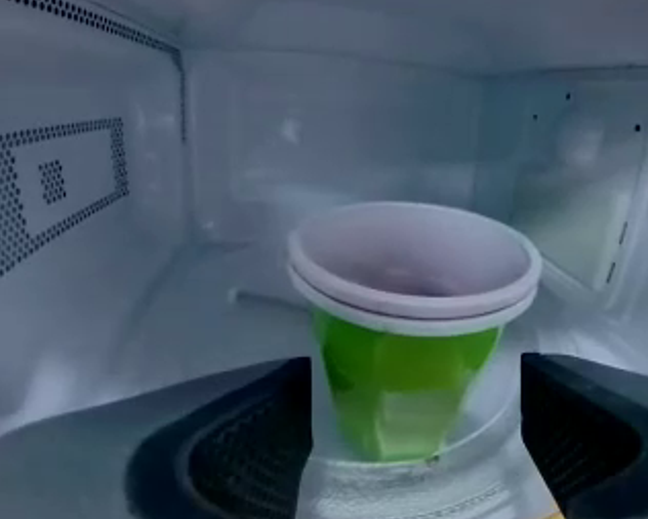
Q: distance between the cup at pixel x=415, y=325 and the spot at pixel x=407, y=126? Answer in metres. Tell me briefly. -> Around 0.266 metres, point to point.
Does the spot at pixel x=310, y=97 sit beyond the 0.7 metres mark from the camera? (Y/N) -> N
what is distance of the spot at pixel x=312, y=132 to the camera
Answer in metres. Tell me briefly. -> Somewhere near 0.288 metres.
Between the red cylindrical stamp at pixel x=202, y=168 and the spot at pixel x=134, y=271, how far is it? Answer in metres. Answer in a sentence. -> There isn't a red cylindrical stamp in this view.
